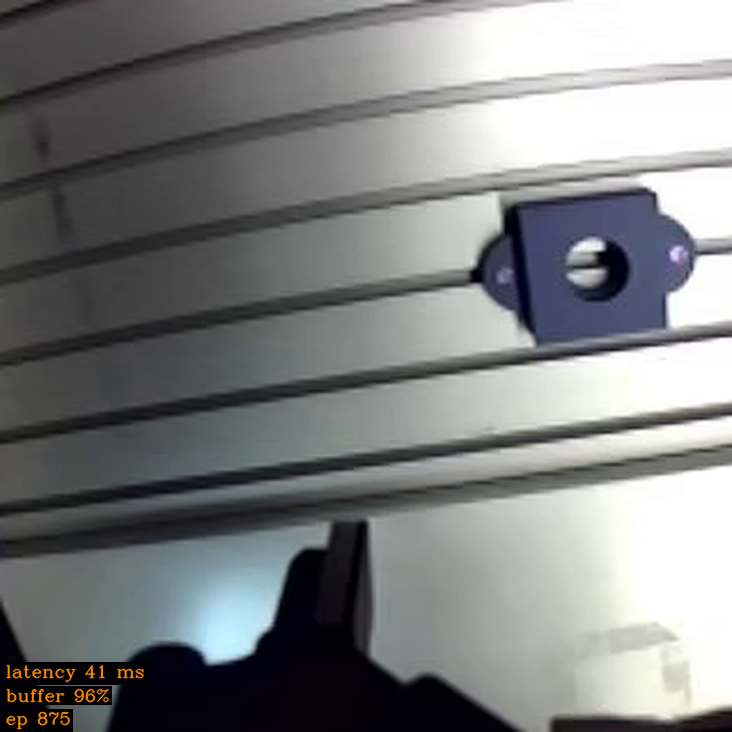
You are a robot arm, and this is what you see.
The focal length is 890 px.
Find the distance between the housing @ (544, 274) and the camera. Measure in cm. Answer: 45.4
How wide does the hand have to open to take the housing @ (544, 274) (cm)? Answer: 7.6
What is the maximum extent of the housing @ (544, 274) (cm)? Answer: 12.4
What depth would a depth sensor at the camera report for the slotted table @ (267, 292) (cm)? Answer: 48.4
